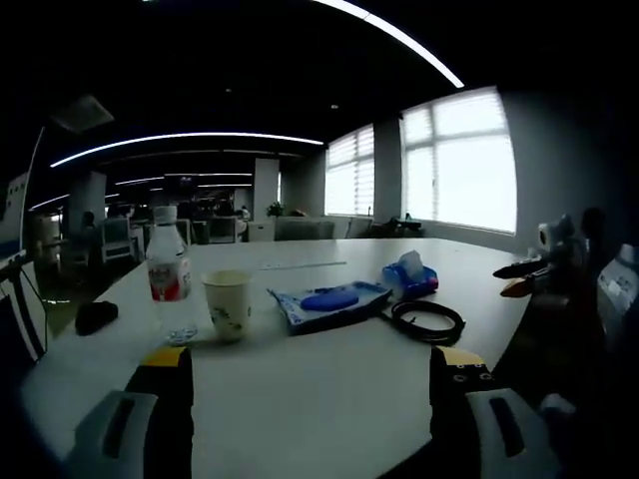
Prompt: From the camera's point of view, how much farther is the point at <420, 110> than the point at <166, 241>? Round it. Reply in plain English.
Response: Subtracting the depth of the point at <166, 241> from that of the point at <420, 110> gives 2.2 metres.

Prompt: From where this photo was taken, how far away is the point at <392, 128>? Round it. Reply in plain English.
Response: The point at <392, 128> has a depth from the camera of 2.9 metres.

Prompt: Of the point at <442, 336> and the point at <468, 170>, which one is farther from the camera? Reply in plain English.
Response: Of the point at <468, 170> and the point at <442, 336>, the camera is farther from the point at <468, 170>.

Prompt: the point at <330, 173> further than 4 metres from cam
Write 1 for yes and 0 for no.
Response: 1

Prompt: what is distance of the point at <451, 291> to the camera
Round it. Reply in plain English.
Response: The point at <451, 291> lies at roughly 0.4 metres from the camera.

